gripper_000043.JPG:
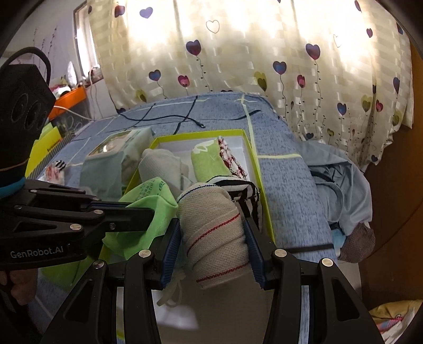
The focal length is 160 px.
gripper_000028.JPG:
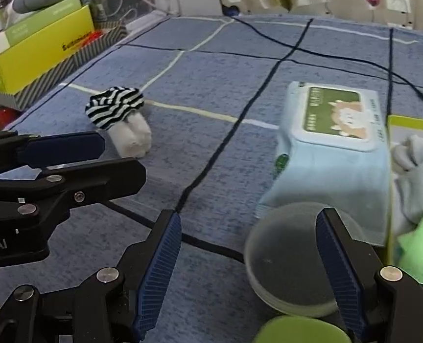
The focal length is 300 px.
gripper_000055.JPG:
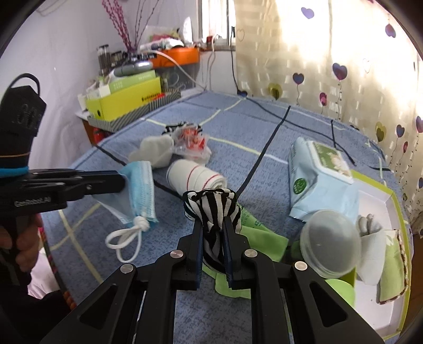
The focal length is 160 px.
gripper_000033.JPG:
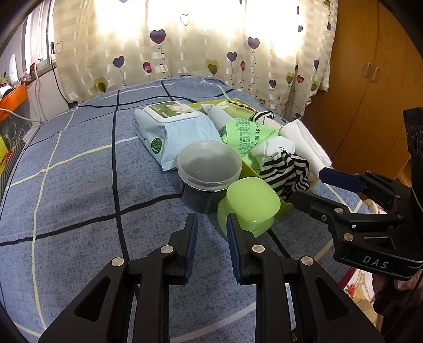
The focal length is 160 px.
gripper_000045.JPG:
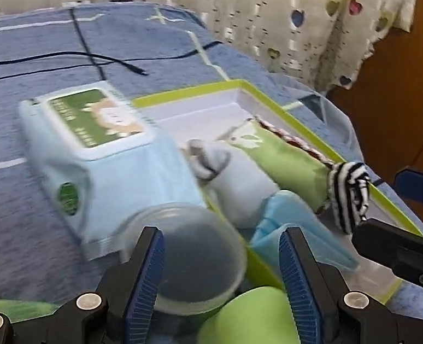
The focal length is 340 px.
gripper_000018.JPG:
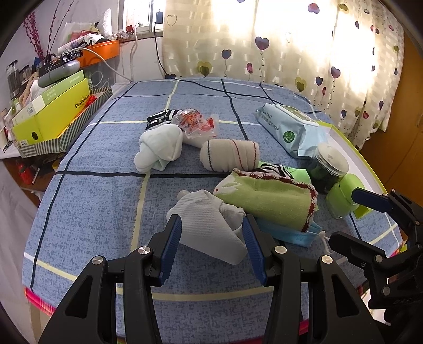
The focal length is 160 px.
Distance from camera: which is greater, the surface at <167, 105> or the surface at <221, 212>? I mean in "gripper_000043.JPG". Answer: The surface at <167, 105>
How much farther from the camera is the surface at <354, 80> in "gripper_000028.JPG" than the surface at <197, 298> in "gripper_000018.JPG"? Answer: 23.7cm
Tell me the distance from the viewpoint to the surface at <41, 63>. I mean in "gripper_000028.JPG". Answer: 53.7cm
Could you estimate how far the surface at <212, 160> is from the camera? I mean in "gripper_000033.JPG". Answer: 18.6cm
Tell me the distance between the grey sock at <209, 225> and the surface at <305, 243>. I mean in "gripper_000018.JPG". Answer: 12.7cm
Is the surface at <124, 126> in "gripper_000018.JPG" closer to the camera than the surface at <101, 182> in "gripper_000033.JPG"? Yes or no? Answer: No
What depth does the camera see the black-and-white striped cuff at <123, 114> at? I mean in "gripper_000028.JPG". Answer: 33.5cm
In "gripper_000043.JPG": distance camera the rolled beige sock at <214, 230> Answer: 9.9cm
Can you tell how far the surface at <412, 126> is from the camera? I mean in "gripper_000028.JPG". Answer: 25.2cm
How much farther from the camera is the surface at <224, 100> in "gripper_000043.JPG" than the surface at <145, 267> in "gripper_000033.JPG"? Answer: 38.9cm
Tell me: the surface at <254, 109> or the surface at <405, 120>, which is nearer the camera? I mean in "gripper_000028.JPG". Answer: The surface at <405, 120>
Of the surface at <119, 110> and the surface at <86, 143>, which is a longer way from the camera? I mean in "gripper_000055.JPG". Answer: The surface at <86, 143>
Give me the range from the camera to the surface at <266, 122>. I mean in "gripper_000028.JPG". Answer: 32.8cm
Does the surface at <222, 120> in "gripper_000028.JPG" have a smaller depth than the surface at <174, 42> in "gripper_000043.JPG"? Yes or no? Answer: Yes
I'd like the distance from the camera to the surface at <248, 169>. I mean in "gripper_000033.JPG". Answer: 21.0cm
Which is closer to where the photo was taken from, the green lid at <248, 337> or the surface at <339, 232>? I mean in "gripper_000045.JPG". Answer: The green lid at <248, 337>
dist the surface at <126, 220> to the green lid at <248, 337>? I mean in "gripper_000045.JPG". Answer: 10.6cm
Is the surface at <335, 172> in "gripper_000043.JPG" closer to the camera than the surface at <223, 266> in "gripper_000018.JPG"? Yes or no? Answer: No
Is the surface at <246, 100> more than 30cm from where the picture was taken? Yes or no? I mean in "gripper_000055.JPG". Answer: Yes
